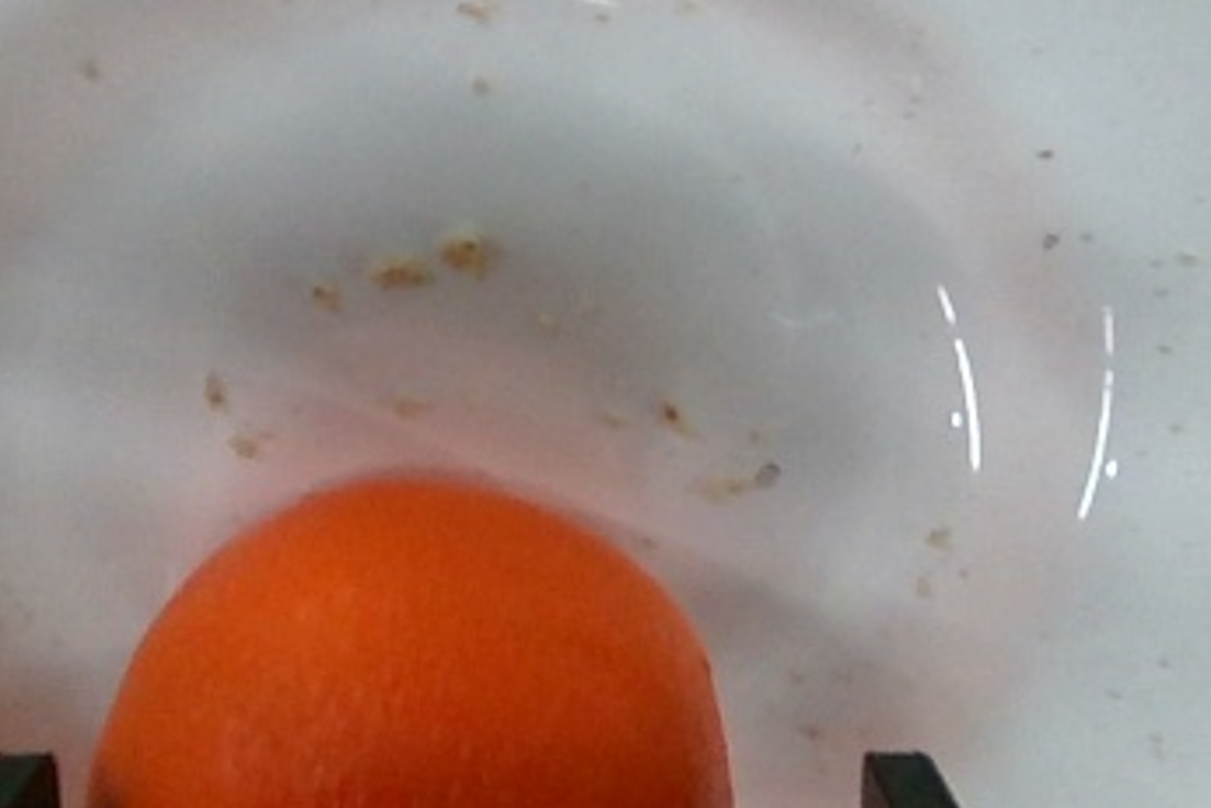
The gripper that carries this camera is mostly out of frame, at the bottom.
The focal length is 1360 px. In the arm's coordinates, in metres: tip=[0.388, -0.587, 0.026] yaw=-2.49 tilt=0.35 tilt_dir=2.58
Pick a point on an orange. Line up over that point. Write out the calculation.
Orange: pixel (411, 785)
Going straight down, the gripper lands at: (465, 782)
Error right in the picture ≈ -0.006 m
Error up in the picture ≈ 0.025 m
Picture right, in the arm's axes = (cos(yaw), sin(yaw)) = (cos(-2.49), sin(-2.49)) = (-0.795, -0.606)
Picture up, in the arm's axes = (-sin(yaw), cos(yaw)) = (0.606, -0.795)
Move = error right × picture right + error up × picture up = -0.006 × (-0.795, -0.606) + 0.025 × (0.606, -0.795) = (0.020, -0.016) m
Target = tip + move = (0.388, -0.587) + (0.020, -0.016) = (0.408, -0.603) m
Distance to move = √(0.020² + (-0.016)²) = 0.026 m
Lined up before the move (within 0.02 m)? 0.026 ≥ 0.02, so no
